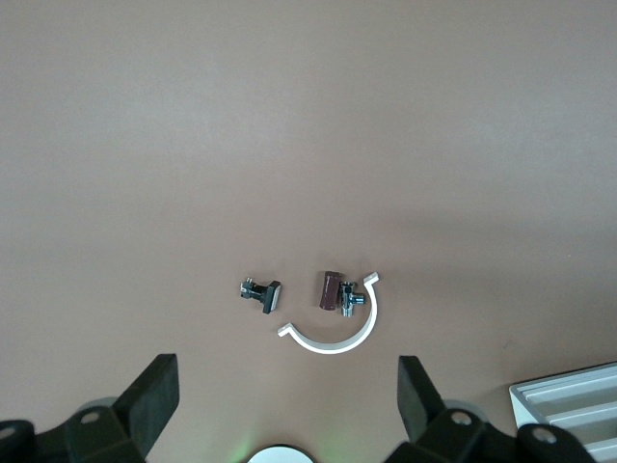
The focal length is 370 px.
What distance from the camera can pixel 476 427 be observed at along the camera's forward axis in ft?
0.329

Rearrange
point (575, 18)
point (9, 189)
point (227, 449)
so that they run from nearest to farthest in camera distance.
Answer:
point (575, 18) < point (9, 189) < point (227, 449)

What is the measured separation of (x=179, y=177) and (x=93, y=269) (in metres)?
0.229

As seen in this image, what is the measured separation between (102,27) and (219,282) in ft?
1.458

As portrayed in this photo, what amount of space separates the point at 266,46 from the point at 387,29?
187mm

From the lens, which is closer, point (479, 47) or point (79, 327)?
point (479, 47)

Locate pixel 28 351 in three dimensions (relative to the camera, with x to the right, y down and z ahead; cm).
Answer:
(-52.5, 21.5, 68.7)

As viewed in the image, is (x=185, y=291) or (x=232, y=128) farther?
(x=185, y=291)

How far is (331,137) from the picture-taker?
23.63 inches

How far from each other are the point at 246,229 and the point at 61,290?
0.356 metres

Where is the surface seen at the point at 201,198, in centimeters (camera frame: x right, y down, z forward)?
(-18.5, -6.3, 62.4)

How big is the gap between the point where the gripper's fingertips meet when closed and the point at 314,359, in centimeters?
53.4

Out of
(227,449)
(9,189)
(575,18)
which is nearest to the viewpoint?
(575,18)

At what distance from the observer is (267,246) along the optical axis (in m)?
0.637

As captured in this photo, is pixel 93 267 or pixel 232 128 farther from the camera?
pixel 93 267

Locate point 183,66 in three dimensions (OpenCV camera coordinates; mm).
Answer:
(-202, -268, 586)

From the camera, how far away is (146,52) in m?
0.583

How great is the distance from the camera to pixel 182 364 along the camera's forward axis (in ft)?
2.238

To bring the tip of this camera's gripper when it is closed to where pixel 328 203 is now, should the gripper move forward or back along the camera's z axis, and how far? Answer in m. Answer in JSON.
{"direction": "forward", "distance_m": 0.456}

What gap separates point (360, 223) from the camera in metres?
0.625

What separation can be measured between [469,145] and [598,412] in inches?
18.18

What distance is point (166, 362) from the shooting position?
0.141 metres

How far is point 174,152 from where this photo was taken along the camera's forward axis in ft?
2.006

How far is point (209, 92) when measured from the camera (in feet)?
1.943

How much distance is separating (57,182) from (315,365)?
546 mm

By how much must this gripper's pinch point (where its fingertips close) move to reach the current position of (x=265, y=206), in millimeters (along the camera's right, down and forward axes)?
(-66, -110, 460)

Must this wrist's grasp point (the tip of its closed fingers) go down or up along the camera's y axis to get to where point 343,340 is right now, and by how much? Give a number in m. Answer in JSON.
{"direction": "down", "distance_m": 0.125}
